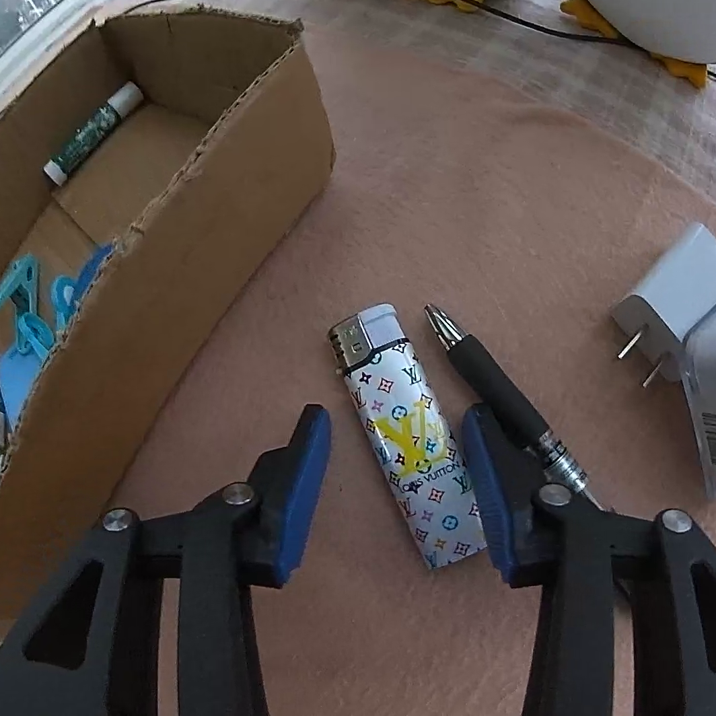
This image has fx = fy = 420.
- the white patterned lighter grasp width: 2.3 centimetres
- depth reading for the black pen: 12.1 centimetres
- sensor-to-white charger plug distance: 11.4 centimetres
